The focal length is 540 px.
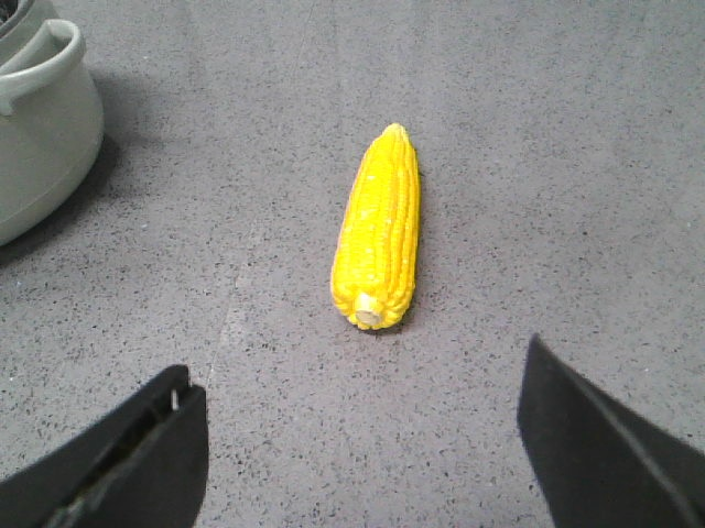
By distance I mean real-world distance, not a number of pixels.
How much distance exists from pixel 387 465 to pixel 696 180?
322 mm

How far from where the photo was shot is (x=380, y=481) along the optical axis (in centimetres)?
27.9

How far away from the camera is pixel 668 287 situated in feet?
1.152

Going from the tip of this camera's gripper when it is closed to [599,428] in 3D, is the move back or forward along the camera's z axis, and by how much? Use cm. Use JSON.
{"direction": "back", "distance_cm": 3.3}

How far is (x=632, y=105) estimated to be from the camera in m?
0.478

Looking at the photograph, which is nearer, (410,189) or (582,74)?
(410,189)

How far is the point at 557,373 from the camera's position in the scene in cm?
10.1

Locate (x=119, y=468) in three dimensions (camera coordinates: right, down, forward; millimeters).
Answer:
(-33, 32, 80)

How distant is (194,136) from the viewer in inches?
18.35

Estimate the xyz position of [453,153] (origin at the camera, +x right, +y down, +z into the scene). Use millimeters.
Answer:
(85, -80, 443)

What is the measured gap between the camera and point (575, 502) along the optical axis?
9.1 cm

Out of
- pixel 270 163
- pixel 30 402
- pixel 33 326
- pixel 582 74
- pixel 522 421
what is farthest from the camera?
pixel 582 74

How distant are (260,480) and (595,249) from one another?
26.2 cm

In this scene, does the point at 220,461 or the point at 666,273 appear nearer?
the point at 220,461

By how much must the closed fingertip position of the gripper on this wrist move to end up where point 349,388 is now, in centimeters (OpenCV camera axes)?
(-0.3, 4.7, 19.5)

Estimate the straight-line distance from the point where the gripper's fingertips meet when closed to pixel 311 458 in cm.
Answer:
18.9

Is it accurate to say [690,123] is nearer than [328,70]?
Yes

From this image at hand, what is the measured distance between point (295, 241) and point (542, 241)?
0.173 metres

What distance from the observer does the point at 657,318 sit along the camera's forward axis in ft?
1.103

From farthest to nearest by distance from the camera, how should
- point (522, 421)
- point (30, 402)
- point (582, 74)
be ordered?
1. point (582, 74)
2. point (30, 402)
3. point (522, 421)

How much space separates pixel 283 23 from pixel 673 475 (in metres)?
0.597

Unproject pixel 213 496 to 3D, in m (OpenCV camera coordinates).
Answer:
(-0.069, 0.124, 0.276)

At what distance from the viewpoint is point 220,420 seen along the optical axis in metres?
0.302

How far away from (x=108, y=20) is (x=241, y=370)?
47.5 cm

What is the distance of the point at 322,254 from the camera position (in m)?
0.378

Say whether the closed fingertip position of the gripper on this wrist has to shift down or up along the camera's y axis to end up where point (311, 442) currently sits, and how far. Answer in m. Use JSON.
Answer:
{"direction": "down", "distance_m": 0.071}

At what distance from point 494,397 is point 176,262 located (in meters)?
0.225
